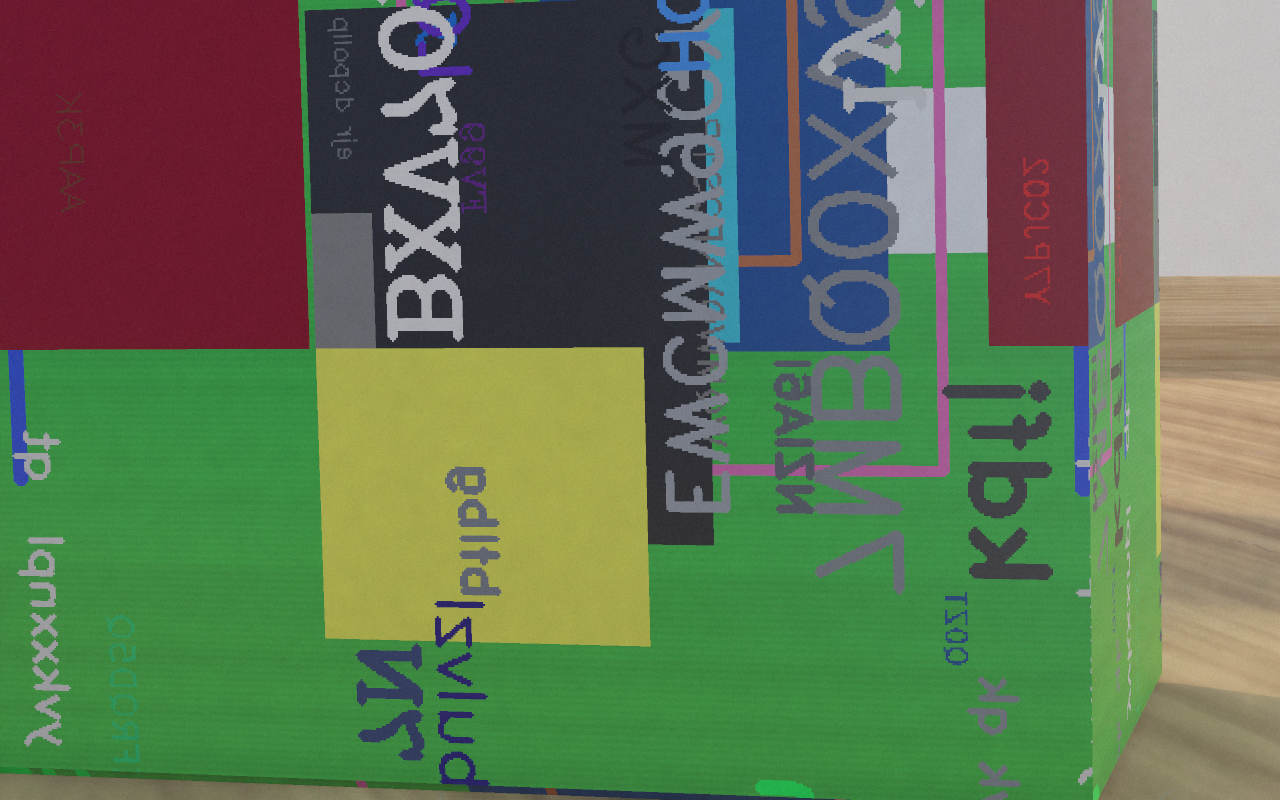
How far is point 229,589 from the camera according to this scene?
255 millimetres

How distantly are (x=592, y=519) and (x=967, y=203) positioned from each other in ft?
0.14

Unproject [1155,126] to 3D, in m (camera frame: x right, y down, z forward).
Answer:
(0.052, -0.027, 0.288)

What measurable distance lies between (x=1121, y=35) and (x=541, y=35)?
53 millimetres

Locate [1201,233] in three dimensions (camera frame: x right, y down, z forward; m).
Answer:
(0.620, -0.184, 3.174)

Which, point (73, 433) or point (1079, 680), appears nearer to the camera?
point (1079, 680)

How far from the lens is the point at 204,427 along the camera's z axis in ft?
0.83

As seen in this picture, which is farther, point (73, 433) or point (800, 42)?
point (73, 433)

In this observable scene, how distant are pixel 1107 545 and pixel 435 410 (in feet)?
0.19

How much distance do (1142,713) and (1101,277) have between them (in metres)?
0.06

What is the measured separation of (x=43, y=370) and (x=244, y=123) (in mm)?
30

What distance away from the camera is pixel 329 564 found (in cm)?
25.2

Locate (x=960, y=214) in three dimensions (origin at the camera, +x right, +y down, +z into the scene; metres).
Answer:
(0.026, -0.015, 0.235)

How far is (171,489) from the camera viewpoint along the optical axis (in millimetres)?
256

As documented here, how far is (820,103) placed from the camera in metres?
0.24

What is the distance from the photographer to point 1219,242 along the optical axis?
3180mm

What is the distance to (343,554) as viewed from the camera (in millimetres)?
252

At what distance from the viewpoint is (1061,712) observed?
236mm

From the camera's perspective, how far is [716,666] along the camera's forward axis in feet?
0.80

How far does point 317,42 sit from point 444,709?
5.9 cm
